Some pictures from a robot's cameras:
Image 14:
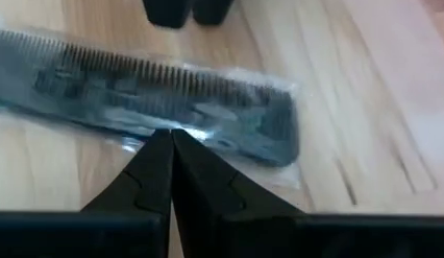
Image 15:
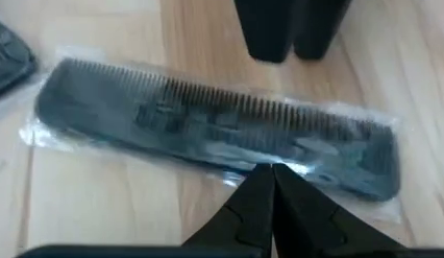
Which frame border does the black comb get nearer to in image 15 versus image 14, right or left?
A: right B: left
A
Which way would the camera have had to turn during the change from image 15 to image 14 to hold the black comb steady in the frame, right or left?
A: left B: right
A
